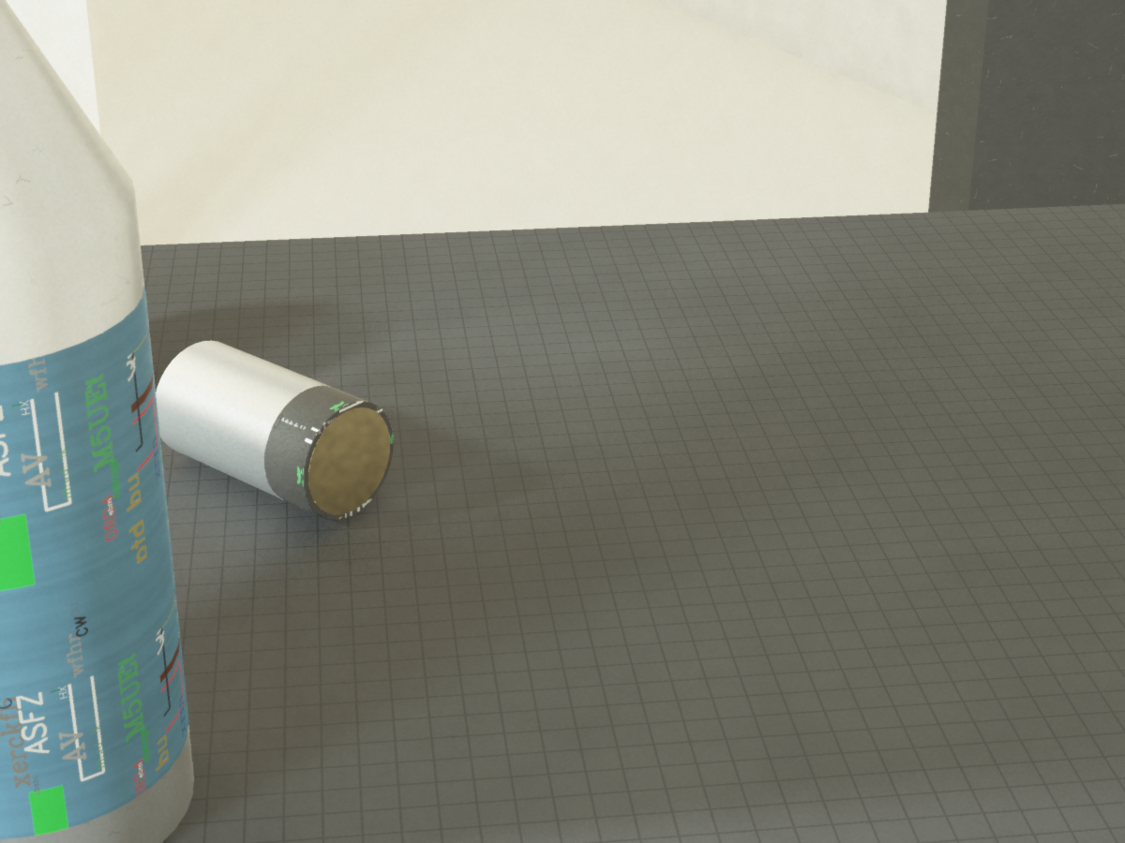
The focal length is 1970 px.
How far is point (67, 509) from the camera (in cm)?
35.9
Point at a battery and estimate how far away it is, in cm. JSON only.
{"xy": [275, 429], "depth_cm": 51.6}
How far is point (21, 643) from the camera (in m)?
0.364
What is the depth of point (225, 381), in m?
0.532
